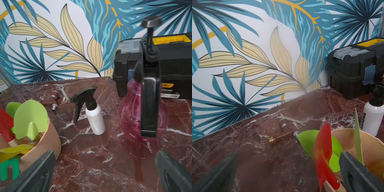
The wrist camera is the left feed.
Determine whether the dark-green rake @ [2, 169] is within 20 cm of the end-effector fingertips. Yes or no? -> no
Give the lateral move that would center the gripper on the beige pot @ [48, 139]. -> 14.9 cm left, more or less.
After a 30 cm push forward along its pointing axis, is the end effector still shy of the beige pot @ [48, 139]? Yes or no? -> no
